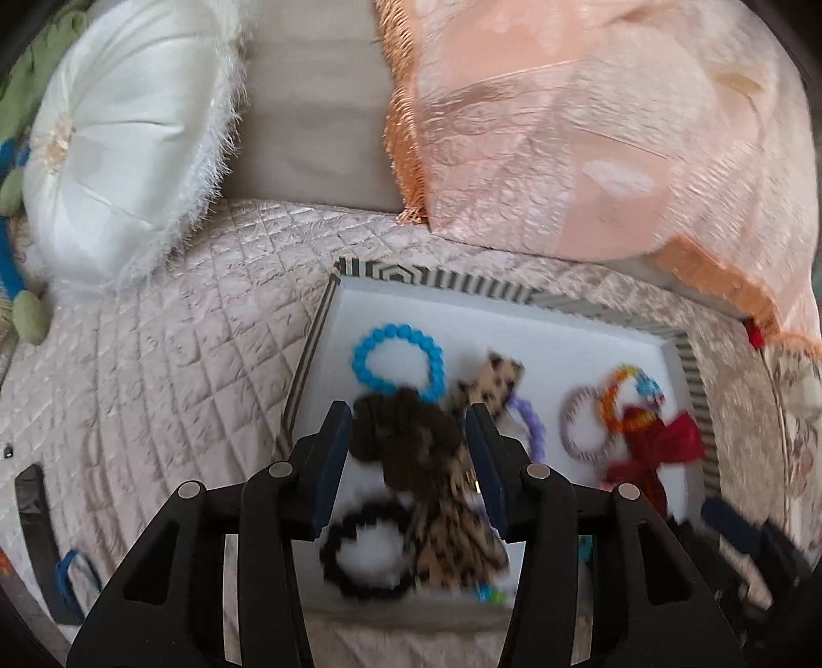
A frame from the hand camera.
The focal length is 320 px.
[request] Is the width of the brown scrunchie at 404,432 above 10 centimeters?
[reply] no
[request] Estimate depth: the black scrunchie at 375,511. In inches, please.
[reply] 6.1 inches
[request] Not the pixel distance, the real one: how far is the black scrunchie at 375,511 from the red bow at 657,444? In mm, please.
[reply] 209 millimeters
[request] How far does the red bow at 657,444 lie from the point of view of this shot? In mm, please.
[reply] 174 millimeters
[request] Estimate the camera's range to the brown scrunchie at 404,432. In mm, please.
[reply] 162 millimeters
